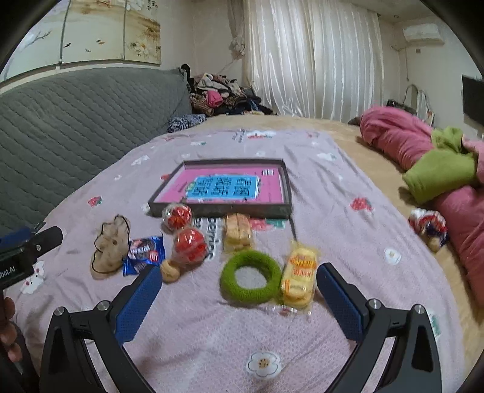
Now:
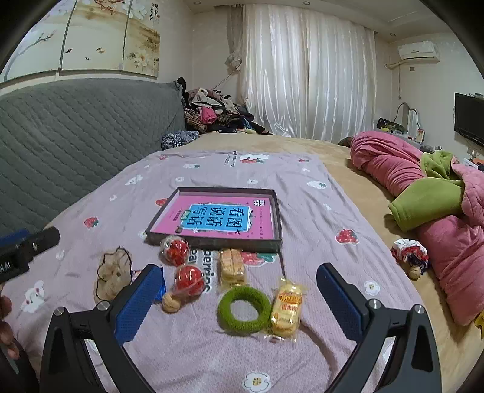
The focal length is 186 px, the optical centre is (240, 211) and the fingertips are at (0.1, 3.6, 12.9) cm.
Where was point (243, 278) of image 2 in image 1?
[250, 242]
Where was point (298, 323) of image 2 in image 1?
[313, 292]
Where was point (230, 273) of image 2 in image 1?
[234, 237]
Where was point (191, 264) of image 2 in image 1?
[192, 228]
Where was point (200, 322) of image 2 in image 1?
[199, 292]
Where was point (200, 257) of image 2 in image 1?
[205, 225]
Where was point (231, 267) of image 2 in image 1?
[236, 231]
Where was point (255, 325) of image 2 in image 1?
[263, 294]
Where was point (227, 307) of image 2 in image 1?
[231, 274]
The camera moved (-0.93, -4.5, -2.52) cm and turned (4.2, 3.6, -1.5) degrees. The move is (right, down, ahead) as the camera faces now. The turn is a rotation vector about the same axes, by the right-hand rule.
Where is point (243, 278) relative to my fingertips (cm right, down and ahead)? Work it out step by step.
Match in image 1: (250, 242)
Lens distortion: too large to triangulate
Depth ≈ 29.3 cm
Right of the camera ≈ 0.5 cm
Down from the camera ≈ 11.0 cm
Offset = (right, down, depth) - fingertips = (0.5, 11.0, 29.3) - (0.1, 3.6, 12.9) = (0.4, 7.4, 16.4) cm
Would closing now pinch that exact spot? no
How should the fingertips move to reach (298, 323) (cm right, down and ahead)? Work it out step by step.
Match in image 1: (313, 292)
Lens distortion: too large to triangulate
Depth ≈ 22.2 cm
Right of the camera ≈ 8.3 cm
Down from the camera ≈ 16.1 cm
Offset = (right, down, depth) - fingertips = (8.3, 16.1, 22.2) - (0.1, 3.6, 12.9) = (8.2, 12.5, 9.3) cm
Would closing now pinch that exact spot? no
